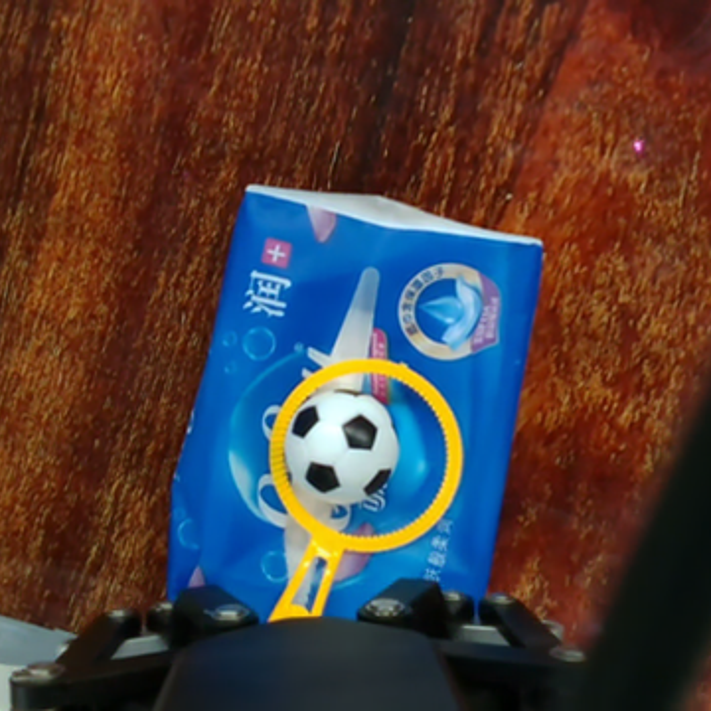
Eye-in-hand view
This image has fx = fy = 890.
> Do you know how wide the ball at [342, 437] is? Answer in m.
Approx. 0.034 m.
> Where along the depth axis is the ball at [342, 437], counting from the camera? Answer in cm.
Approx. 26.2 cm.
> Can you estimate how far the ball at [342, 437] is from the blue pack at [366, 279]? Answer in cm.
Approx. 5.1 cm.
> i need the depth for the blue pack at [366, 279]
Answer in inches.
Approx. 10.9 in.
